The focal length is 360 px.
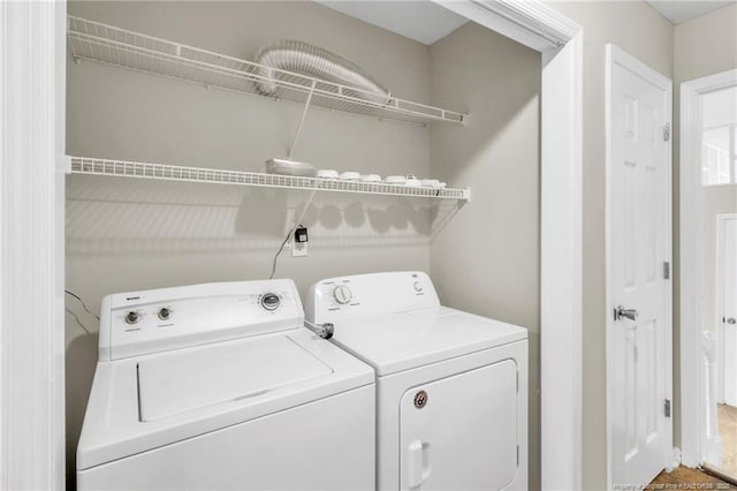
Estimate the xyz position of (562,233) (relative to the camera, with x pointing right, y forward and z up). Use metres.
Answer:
(0.82, 1.53, 0.05)

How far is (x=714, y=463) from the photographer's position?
7.22 ft

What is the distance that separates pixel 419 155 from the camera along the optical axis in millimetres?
2367

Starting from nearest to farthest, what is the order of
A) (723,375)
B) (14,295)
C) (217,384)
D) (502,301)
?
(14,295), (217,384), (502,301), (723,375)

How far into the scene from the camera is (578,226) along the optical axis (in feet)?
4.98

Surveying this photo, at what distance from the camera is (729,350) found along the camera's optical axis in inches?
130

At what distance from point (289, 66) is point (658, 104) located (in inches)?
78.7

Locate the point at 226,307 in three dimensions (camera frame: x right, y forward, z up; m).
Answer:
(-0.56, 1.43, -0.24)

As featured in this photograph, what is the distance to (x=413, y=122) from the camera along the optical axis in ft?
7.62

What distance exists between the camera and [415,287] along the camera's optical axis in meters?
1.95

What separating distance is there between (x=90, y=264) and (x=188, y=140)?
2.12ft

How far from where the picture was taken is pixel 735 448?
238cm

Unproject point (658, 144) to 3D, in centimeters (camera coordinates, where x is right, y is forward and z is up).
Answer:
(161, 201, 56)

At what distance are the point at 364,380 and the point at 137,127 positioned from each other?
1370 mm

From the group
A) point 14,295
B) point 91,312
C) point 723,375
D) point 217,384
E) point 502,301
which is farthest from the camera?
point 723,375

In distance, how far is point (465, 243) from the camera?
2.11 m

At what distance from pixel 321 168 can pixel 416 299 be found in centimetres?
87

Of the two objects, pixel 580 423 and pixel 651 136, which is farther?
pixel 651 136

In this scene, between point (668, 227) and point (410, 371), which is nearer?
point (410, 371)

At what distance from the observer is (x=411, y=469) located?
1188 millimetres

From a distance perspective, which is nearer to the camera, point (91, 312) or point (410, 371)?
point (410, 371)

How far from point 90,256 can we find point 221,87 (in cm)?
91

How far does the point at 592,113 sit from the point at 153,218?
196cm
